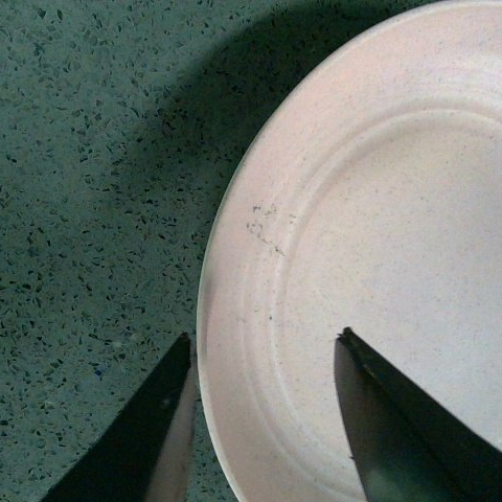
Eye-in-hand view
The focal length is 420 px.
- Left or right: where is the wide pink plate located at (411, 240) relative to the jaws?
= right
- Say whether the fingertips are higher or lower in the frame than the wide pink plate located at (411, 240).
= lower
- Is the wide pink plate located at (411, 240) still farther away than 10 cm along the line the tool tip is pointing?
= no
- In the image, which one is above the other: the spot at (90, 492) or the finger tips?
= the finger tips
